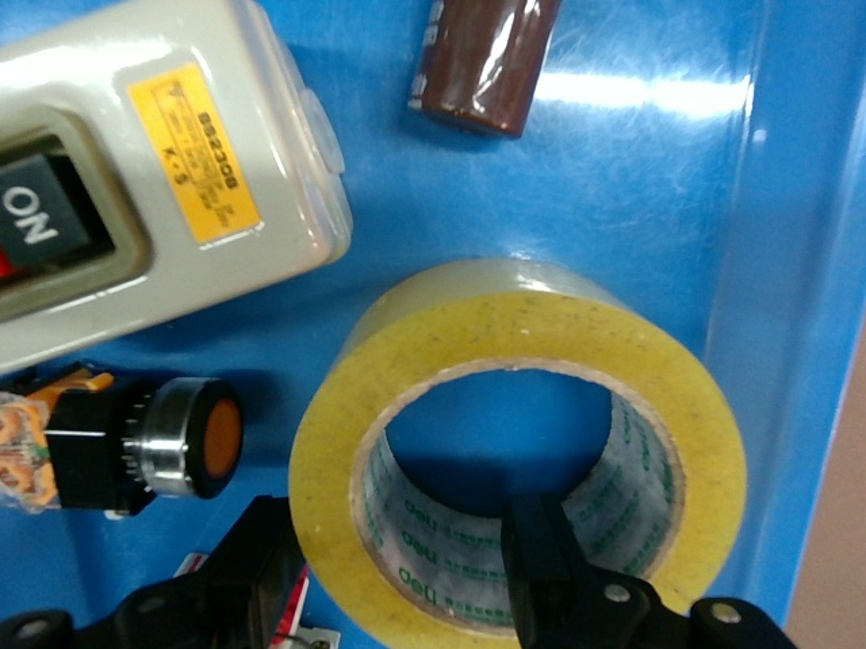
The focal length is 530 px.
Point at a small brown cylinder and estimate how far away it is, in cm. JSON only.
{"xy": [485, 61], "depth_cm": 11.9}
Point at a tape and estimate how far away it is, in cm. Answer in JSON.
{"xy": [521, 325], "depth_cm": 11.2}
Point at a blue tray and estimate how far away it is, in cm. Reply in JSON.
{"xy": [650, 162], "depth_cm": 14.9}
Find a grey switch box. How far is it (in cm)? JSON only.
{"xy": [149, 176], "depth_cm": 10.1}
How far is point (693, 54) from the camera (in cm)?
14.1
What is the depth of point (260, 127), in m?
0.099
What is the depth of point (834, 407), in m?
0.141
